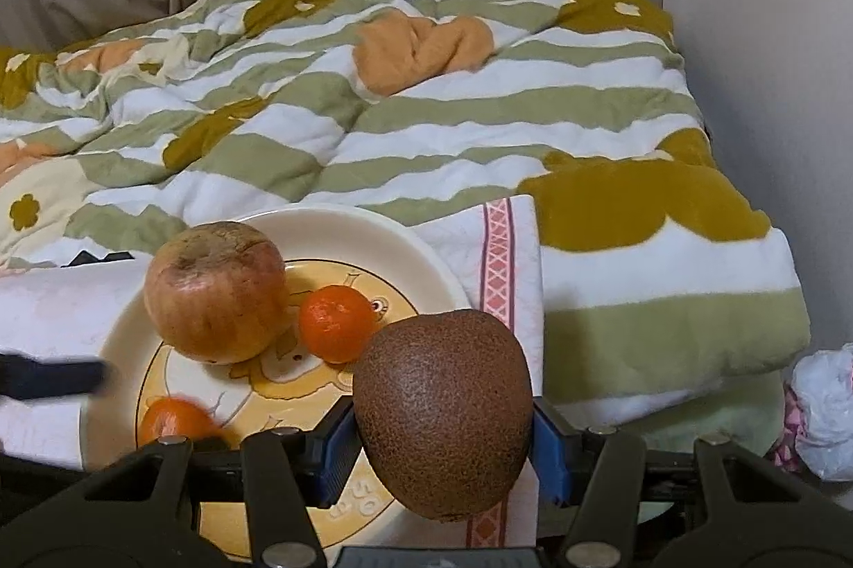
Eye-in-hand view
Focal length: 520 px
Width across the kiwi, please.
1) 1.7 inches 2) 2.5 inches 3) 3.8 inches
1
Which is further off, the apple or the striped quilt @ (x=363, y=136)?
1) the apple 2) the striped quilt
2
